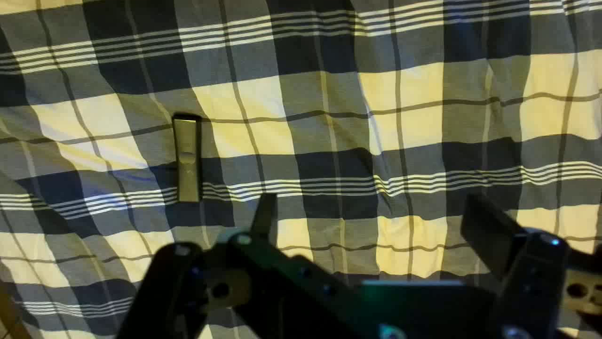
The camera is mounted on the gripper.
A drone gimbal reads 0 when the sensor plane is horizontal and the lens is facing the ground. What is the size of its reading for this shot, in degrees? 25 deg
